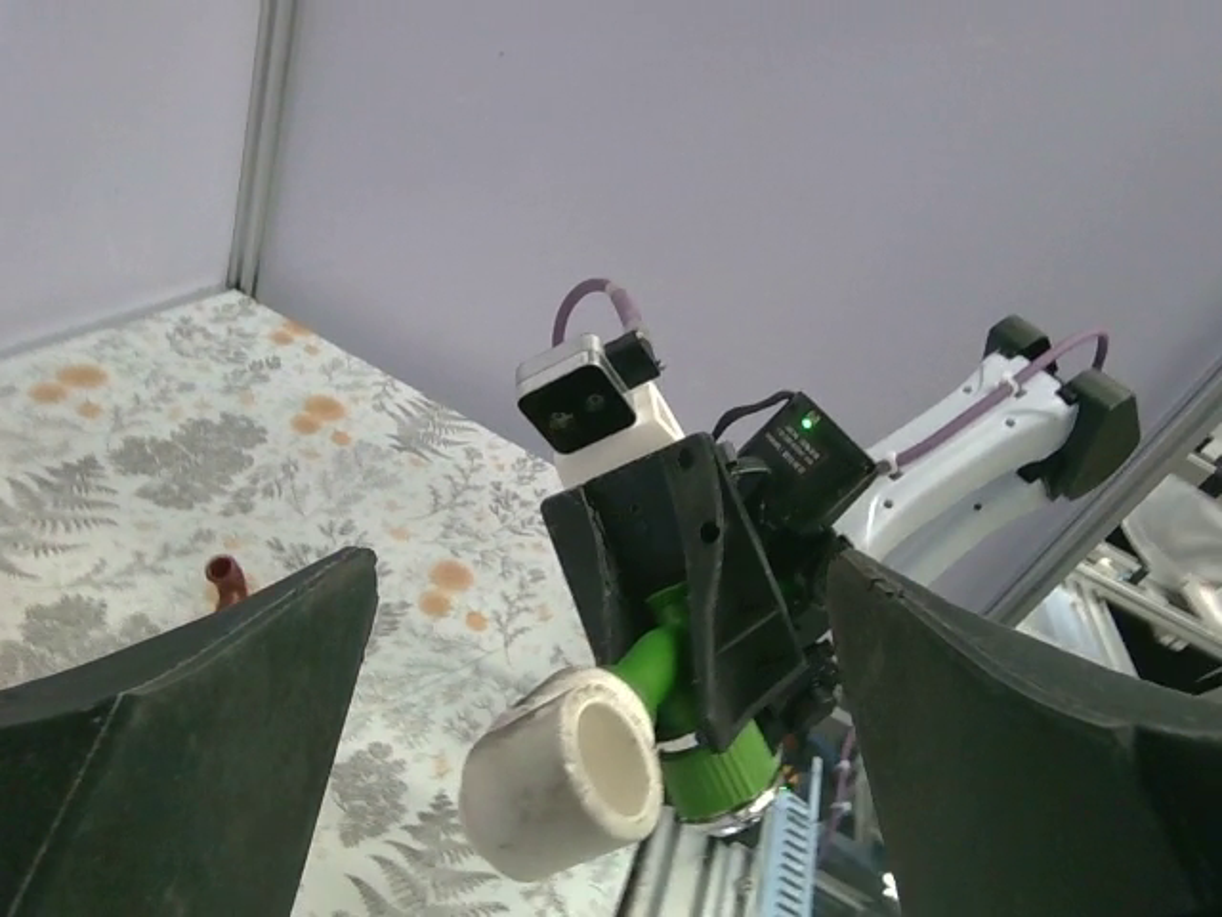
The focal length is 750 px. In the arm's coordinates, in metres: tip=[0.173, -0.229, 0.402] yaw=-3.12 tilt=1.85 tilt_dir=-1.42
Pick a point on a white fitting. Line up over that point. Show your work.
White fitting: pixel (562, 772)
Spot straight below the gripper: below the picture
Gap right in the picture ≈ 0.007 m
Gap up in the picture ≈ -0.027 m, after correcting for the viewing angle (in raw pixels, the point is above the landing spot)
Picture right, in the arm's axes = (cos(yaw), sin(yaw)) = (cos(-3.12), sin(-3.12)) = (-1.000, -0.022)
Picture up, in the arm's axes = (-sin(yaw), cos(yaw)) = (0.022, -1.000)
Move = gap right × picture right + gap up × picture up = 0.007 × (-1.000, -0.022) + (-0.027) × (0.022, -1.000) = (-0.008, 0.027) m
Goal = tip + move = (0.173, -0.229) + (-0.008, 0.027) = (0.165, -0.202) m
Length of the move = √((-0.008)² + 0.027²) = 0.028 m
Already lined up (within 0.02 m)? 0.028 ≥ 0.02, so no
